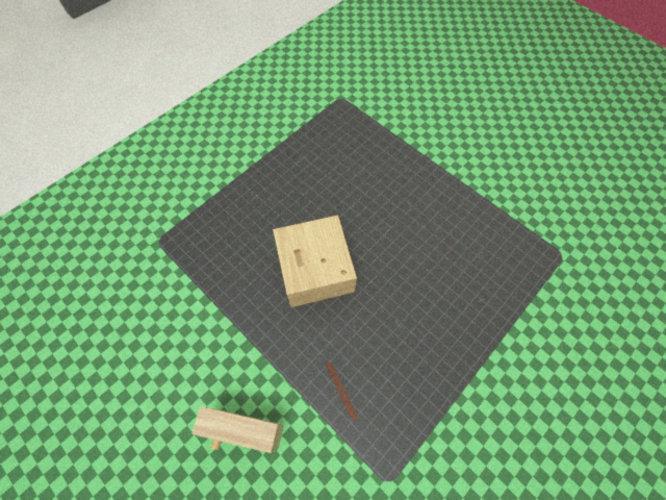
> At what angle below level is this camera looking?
Approximately 65°
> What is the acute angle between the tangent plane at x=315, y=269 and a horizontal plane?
Approximately 0°
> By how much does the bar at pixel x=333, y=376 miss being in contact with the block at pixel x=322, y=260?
Approximately 8 centimetres
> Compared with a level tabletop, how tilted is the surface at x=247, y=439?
Approximately 0°
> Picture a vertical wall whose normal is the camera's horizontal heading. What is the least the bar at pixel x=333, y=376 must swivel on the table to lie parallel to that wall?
Approximately 63°
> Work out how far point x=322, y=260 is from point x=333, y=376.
Approximately 14 centimetres
